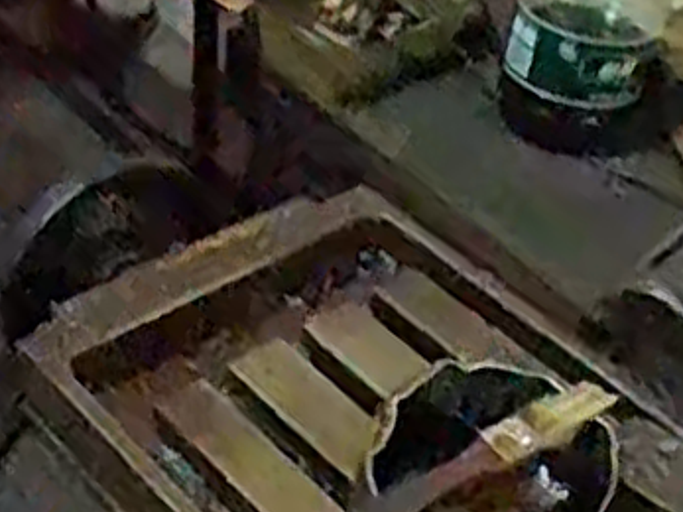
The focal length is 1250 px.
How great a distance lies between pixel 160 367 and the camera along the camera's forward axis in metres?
0.661

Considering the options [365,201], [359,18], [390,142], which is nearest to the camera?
[365,201]

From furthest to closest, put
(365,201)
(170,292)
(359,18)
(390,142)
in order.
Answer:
(359,18)
(390,142)
(365,201)
(170,292)

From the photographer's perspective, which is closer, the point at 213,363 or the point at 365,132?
the point at 213,363

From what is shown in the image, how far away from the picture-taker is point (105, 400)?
64.4 cm

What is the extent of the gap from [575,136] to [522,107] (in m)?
0.072

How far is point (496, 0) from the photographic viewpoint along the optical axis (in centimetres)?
177.5

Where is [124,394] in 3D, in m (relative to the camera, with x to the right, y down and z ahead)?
(-0.114, 0.073, 0.650)

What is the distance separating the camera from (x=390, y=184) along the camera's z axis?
1433 millimetres

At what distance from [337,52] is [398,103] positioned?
0.244 m

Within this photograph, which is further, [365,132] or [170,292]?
[365,132]

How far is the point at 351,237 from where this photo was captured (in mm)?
725

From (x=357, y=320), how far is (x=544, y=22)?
87.1 cm

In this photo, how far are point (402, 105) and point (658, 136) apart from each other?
315 mm

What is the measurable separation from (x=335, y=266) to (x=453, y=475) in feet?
0.754

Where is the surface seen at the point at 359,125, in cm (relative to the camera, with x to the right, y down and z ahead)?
(2.0, -15.6, 150.8)

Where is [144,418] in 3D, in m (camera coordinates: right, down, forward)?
(-0.105, 0.087, 0.661)

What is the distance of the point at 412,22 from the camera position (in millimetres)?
1747

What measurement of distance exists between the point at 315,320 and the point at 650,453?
8.15 inches

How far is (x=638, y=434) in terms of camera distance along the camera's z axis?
1.871 feet

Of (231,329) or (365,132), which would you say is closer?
(231,329)

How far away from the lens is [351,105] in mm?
1602

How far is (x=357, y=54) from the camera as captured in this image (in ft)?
5.687
